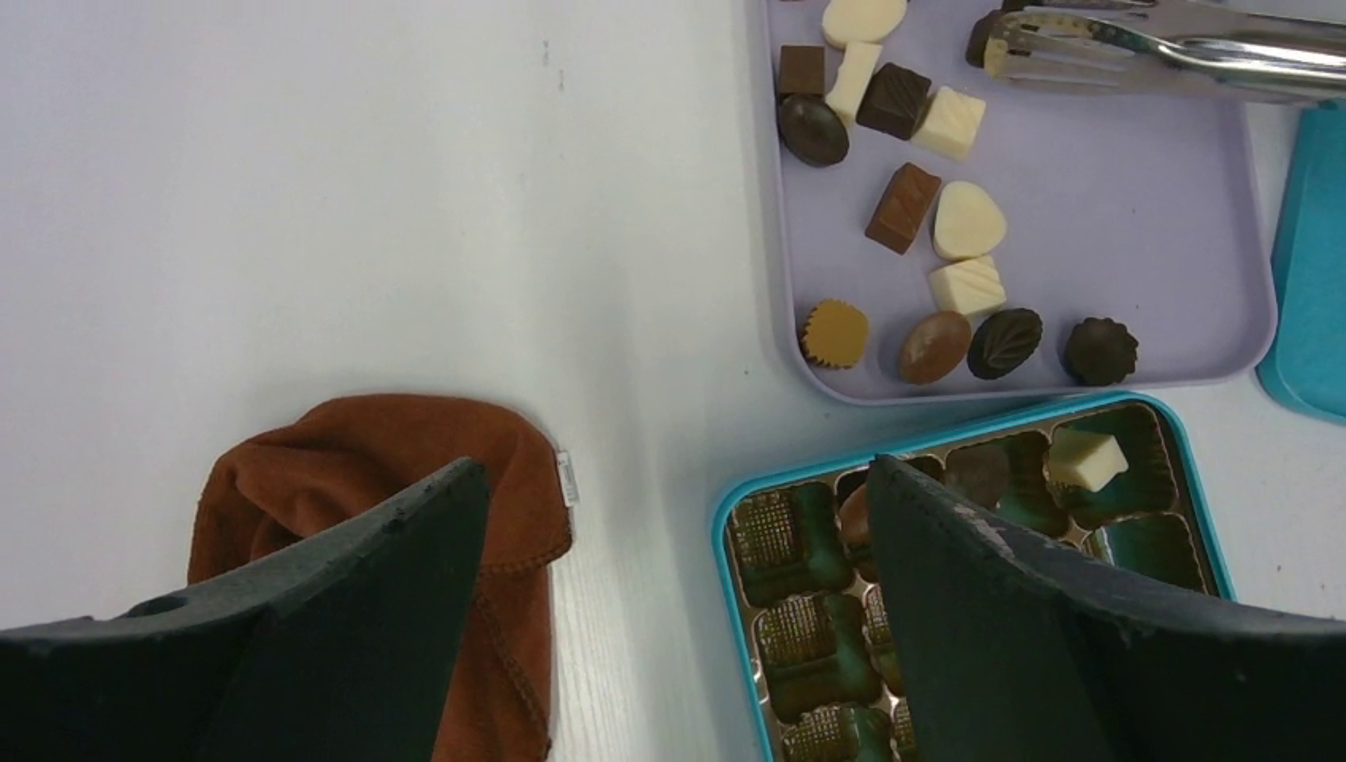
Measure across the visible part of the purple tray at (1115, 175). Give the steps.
Real size ~ 22.2 cm
Edges: (780, 210), (1251, 179)
Size in the image = sqrt((1251 - 780)**2 + (210 - 179)**2) = 472 px
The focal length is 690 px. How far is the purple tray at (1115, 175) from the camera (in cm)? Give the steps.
Depth = focal length * real size / size in the image = 690 * 22.2 / 472 = 32.5 cm
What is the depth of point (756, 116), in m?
0.323
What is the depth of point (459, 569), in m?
0.127
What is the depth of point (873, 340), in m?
0.310
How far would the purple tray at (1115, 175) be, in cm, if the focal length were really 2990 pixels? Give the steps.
Depth = focal length * real size / size in the image = 2990 * 22.2 / 472 = 140.6 cm
